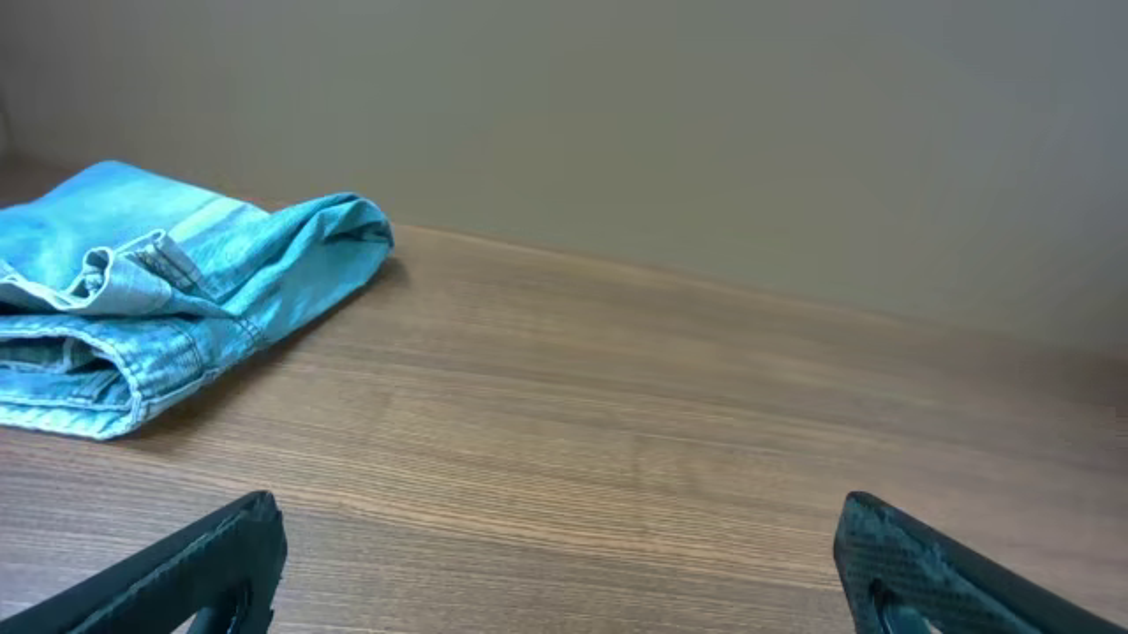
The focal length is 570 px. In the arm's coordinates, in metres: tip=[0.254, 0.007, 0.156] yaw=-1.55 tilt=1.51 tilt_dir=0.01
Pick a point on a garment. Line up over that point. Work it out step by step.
Garment: pixel (138, 314)
Where the gripper would land: below the picture
Error right in the picture ≈ -0.205 m
Error up in the picture ≈ 0.193 m
Picture right, in the arm's axes = (cos(yaw), sin(yaw)) = (cos(-1.55), sin(-1.55)) = (0.021, -1.000)
Picture up, in the arm's axes = (-sin(yaw), cos(yaw)) = (1.000, 0.021)
Move = error right × picture right + error up × picture up = -0.205 × (0.021, -1.000) + 0.193 × (1.000, 0.021) = (0.189, 0.209) m
Goal = tip + move = (0.254, 0.007) + (0.189, 0.209) = (0.443, 0.216) m
Length of the move = √(0.189² + 0.209²) = 0.282 m
Lined up before the move (within 0.02 m)? 0.282 ≥ 0.02, so no
